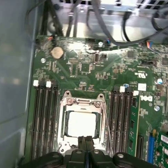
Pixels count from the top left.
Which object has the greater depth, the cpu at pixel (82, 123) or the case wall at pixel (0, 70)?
cpu
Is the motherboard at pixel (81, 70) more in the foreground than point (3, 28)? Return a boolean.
False
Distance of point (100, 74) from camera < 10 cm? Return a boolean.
False
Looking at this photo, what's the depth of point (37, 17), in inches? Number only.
9.3
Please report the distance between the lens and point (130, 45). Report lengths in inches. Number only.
9.4
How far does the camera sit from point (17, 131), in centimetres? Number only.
20.1
